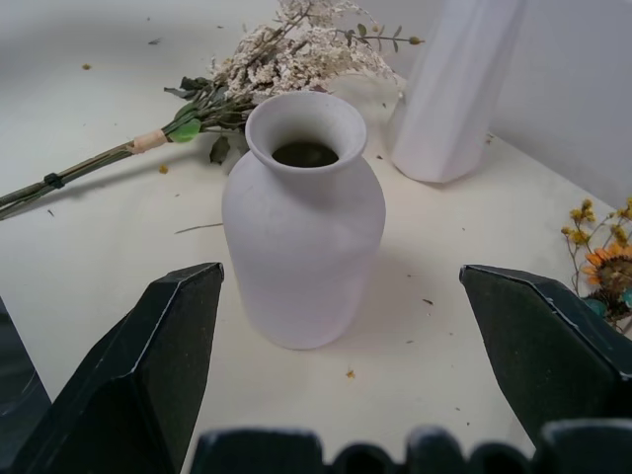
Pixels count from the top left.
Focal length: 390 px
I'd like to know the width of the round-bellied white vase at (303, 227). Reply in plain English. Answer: About 7.5 cm.
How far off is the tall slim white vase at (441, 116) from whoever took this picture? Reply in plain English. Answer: It's about 29.9 cm away.
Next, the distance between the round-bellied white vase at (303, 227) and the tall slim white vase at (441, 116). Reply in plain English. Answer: Estimated: 18.8 cm.
